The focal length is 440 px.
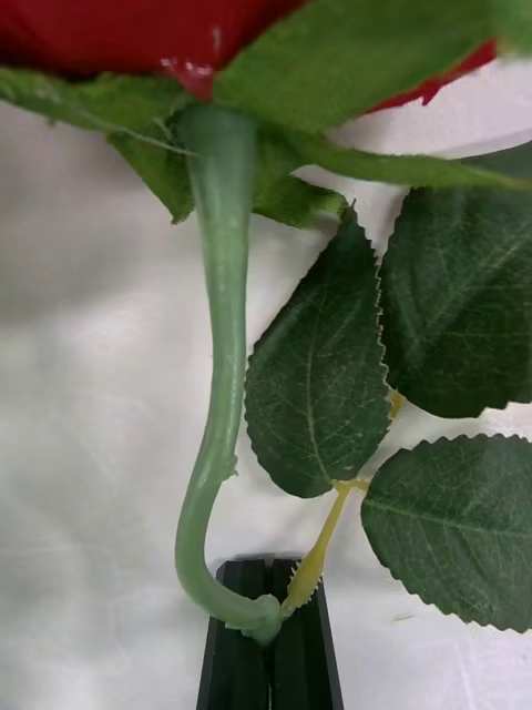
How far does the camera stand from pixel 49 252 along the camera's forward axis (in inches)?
3.62

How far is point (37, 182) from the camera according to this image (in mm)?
88

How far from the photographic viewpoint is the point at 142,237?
0.09 metres

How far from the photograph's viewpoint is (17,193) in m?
0.09

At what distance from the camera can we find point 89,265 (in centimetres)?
9.3

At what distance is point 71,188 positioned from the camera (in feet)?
0.29
